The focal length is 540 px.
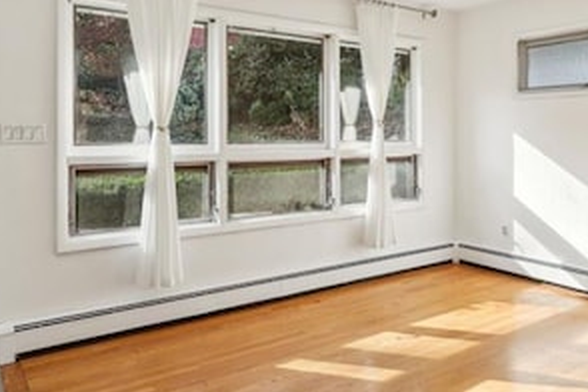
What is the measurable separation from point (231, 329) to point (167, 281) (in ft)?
1.77

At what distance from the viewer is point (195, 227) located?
4.12m

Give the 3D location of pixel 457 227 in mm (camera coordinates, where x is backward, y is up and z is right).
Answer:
(-5450, -313, 1718)

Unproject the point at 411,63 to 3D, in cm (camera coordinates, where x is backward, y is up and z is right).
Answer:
(-515, 134, 119)

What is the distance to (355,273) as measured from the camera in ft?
15.8

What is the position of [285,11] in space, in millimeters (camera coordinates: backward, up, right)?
(-4278, 1503, -49)

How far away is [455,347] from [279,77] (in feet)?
8.10

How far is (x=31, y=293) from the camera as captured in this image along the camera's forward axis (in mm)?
3642

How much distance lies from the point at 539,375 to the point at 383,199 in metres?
2.15

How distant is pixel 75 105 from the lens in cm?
374

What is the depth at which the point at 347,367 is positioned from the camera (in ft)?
10.4

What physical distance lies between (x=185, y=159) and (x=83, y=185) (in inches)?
26.0

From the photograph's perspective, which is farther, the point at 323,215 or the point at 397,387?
the point at 323,215

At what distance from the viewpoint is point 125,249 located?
3902 millimetres

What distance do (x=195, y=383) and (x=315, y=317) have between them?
1.14 m

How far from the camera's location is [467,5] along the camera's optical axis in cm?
491

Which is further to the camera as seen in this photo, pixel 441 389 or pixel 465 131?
pixel 465 131

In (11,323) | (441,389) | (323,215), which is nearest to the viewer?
(441,389)

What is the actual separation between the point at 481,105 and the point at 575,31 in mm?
1183

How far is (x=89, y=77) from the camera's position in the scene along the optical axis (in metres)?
3.76

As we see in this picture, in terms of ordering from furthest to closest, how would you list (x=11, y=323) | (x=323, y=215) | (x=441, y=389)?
(x=323, y=215) > (x=11, y=323) > (x=441, y=389)

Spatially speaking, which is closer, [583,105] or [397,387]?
[397,387]

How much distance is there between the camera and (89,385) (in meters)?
3.20
